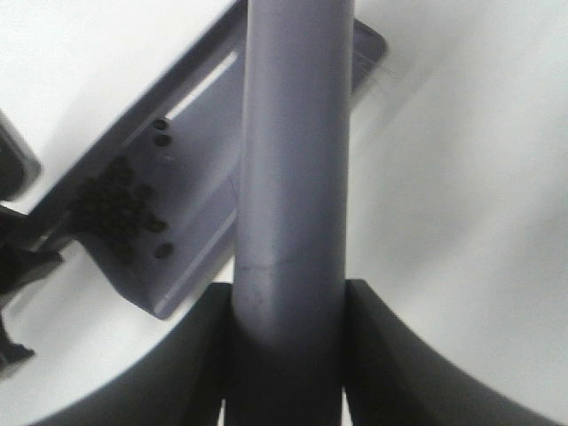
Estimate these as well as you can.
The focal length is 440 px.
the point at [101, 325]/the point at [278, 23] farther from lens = the point at [101, 325]
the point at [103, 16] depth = 32 cm
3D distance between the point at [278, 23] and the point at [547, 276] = 22 cm
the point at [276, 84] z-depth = 10 cm
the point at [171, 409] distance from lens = 6 cm
